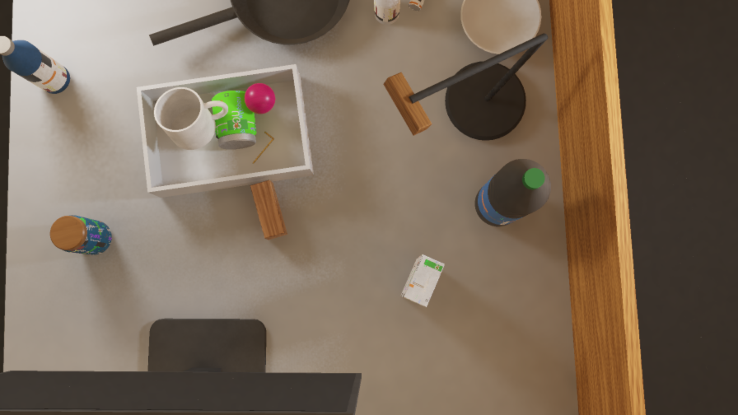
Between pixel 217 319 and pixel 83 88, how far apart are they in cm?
53.1

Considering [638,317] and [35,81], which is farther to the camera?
[638,317]

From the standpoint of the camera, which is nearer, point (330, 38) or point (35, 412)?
point (35, 412)

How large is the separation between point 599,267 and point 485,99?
39.5 cm

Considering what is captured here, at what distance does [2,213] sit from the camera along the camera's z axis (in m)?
2.07

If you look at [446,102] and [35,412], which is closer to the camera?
[35,412]

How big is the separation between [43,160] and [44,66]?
0.632 feet

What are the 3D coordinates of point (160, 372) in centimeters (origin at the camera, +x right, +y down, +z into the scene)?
(-34.3, 27.1, 111.7)

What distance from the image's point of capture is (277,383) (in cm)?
100.0

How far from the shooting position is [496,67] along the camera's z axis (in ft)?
4.34

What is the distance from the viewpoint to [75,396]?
2.856ft

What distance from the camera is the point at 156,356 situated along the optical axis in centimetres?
127.4

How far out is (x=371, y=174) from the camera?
4.327 ft

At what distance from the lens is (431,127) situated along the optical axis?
1328mm

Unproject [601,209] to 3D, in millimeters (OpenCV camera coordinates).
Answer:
(373, 3, 1089)

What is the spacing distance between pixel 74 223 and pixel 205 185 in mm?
234

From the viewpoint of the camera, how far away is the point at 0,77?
2123 millimetres
